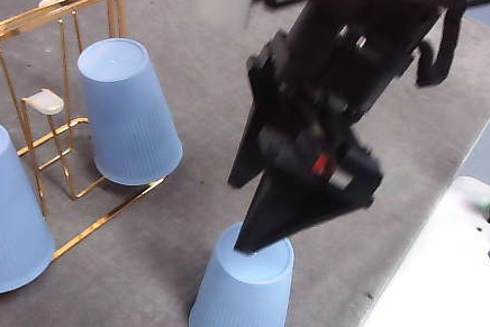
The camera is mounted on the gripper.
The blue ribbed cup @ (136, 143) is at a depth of 17.3 inches.
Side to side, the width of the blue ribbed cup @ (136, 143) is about 2.6 inches.
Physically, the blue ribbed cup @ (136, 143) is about 4.9 inches in length.
